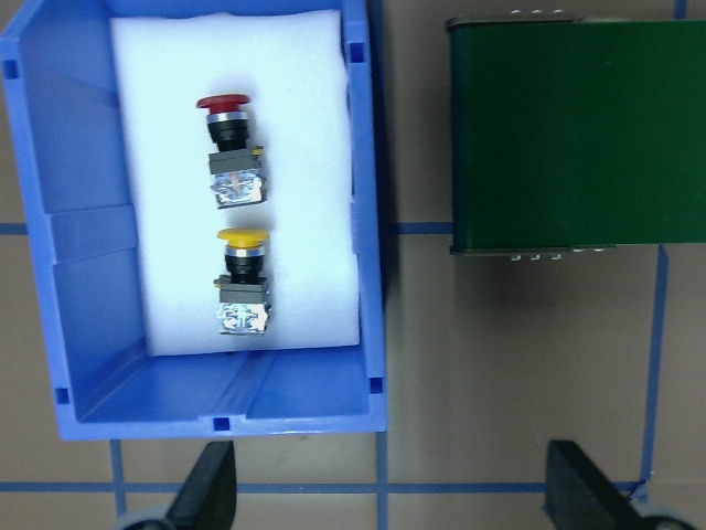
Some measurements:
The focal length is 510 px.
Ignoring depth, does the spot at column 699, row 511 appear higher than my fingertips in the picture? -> no
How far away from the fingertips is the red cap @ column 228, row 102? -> 29.7 cm
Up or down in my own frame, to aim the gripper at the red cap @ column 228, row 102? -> up
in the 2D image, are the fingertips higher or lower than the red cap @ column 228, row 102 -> lower
